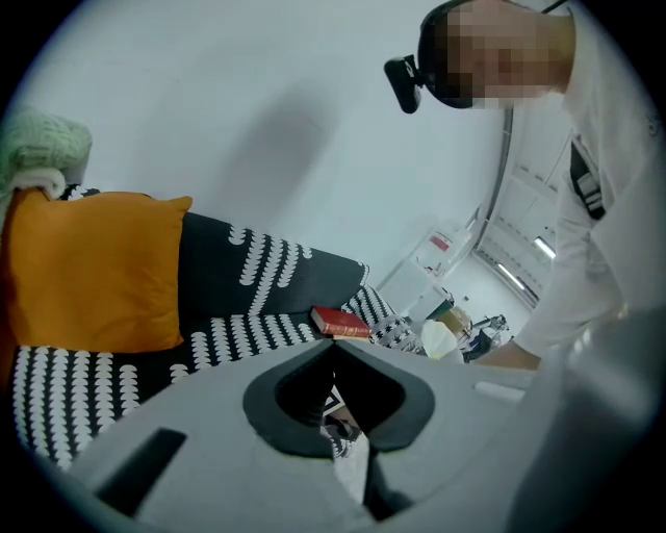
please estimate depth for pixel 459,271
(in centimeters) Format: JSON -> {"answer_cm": 523.7}
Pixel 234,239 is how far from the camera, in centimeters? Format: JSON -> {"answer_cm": 40.6}
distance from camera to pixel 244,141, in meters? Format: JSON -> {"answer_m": 0.300}
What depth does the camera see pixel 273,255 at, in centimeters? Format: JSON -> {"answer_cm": 50.1}
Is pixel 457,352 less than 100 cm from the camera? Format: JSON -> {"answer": false}
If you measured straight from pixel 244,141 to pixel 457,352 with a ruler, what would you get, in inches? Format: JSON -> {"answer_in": 106.9}
